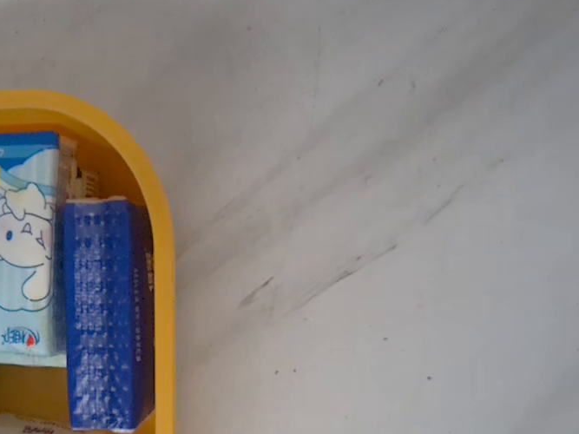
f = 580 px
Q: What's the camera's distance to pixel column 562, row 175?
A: ~23.8 cm.
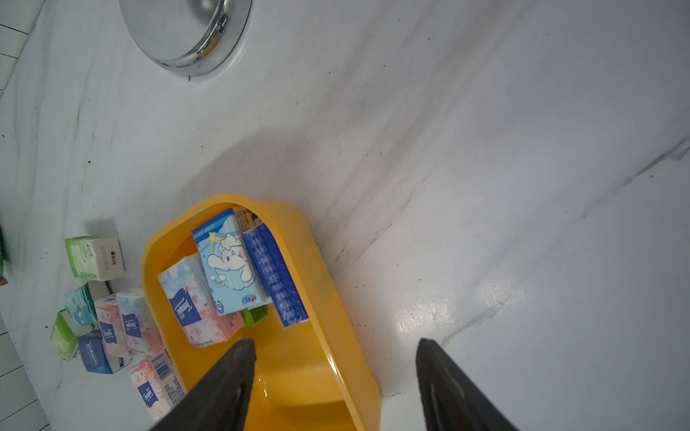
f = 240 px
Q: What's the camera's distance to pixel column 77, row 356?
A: ~42.9 cm.
